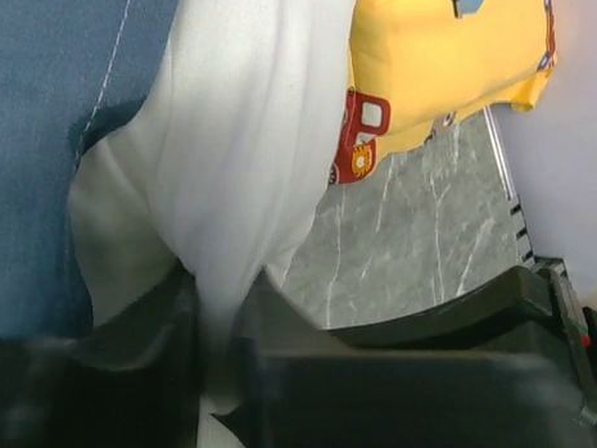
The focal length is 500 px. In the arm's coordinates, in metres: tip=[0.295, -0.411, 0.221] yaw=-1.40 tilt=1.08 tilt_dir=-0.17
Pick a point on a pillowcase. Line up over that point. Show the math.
Pillowcase: at (429, 45)
Going straight down, the gripper lands at: (70, 248)
Offset right in the image ≈ 0.226 m
Offset up in the image ≈ 0.153 m
Image right, in the arm's axes = (cos(yaw), sin(yaw)) = (cos(-1.40), sin(-1.40)) = (0.170, -0.985)
Image up, in the arm's axes = (-sin(yaw), cos(yaw)) = (0.985, 0.170)
Move = offset right × image right + offset up × image up = 0.226 × (0.170, -0.985) + 0.153 × (0.985, 0.170) = (0.189, -0.197) m
Goal = tip + move = (0.295, -0.411) + (0.189, -0.197) = (0.484, -0.608) m
Distance to move = √(0.189² + (-0.197)²) = 0.273 m
Already lined up (within 0.02 m)? 0.273 ≥ 0.02, so no
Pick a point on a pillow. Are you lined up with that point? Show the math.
Pillow: at (442, 13)
Going straight down, the gripper lands at: (70, 248)
Offset right in the image ≈ 0.231 m
Offset up in the image ≈ 0.176 m
Image right, in the arm's axes = (cos(yaw), sin(yaw)) = (cos(-1.40), sin(-1.40)) = (0.170, -0.985)
Image up, in the arm's axes = (-sin(yaw), cos(yaw)) = (0.985, 0.170)
Move = offset right × image right + offset up × image up = 0.231 × (0.170, -0.985) + 0.176 × (0.985, 0.170) = (0.213, -0.198) m
Goal = tip + move = (0.295, -0.411) + (0.213, -0.198) = (0.508, -0.609) m
Distance to move = √(0.213² + (-0.198)²) = 0.291 m
Lined up (within 0.02 m)? 0.291 ≥ 0.02, so no
